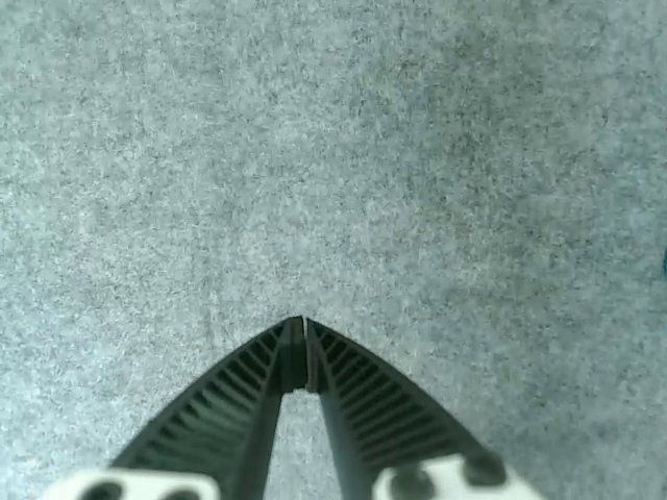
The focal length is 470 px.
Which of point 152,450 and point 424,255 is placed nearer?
point 152,450

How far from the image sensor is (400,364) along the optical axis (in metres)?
0.262

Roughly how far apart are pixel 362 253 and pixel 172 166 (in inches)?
4.45

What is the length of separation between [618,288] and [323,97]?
18.7 cm

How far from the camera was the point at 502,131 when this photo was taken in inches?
9.69

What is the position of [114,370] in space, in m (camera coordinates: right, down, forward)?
(-0.124, 0.068, 0.269)

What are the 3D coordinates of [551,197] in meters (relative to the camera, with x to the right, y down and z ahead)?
(0.115, -0.028, 0.248)

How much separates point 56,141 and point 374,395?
0.794 feet

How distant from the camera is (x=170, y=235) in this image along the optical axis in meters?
0.259

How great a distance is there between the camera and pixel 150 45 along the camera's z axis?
249 millimetres

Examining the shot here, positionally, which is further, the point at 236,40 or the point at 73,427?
the point at 73,427

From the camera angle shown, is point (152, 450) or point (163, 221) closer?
point (152, 450)

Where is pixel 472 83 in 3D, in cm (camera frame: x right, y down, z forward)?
(7.3, -8.6, 24.4)

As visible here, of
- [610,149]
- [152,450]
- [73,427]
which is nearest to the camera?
[152,450]

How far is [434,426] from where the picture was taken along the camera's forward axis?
0.088 m

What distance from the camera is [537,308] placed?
0.255m

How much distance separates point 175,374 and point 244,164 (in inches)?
4.92

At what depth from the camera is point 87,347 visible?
269mm

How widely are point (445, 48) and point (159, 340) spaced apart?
0.724ft

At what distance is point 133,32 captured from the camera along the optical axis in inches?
9.81

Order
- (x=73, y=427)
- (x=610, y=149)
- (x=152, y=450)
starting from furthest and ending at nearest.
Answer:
1. (x=73, y=427)
2. (x=610, y=149)
3. (x=152, y=450)

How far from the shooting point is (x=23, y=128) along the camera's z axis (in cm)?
25.8
